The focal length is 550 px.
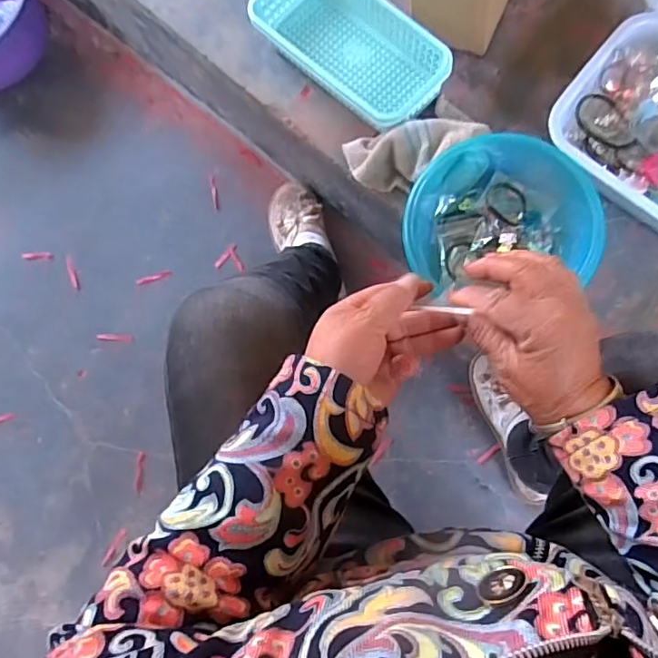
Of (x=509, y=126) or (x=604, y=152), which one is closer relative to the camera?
(x=604, y=152)

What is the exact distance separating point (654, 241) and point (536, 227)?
0.152m

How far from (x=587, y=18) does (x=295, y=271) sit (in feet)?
1.756

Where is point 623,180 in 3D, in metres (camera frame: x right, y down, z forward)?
(0.353, -0.174, 0.658)

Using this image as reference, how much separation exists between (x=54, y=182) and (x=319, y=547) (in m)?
0.924

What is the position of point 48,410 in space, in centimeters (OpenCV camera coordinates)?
(-44.7, 13.9, 92.8)

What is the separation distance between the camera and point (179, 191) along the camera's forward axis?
1.014 meters

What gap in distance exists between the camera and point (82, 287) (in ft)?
3.239

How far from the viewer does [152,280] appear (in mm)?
975

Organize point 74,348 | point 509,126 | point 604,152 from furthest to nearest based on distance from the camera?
point 74,348 > point 509,126 > point 604,152

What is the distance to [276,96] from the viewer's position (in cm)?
81.8

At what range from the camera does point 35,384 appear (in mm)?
948

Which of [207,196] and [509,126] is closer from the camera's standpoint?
[509,126]

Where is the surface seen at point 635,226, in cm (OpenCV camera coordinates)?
(39.4, -12.8, 69.5)

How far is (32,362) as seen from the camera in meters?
0.964

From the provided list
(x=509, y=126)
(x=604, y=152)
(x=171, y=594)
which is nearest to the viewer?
(x=171, y=594)

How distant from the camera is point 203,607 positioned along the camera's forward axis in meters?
0.306

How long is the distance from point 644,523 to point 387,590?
0.172 metres

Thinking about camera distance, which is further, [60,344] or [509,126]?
[60,344]

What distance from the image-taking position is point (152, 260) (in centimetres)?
99.0

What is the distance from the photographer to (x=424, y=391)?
0.856 metres

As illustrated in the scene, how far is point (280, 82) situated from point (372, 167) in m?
0.195

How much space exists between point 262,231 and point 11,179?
0.458 m
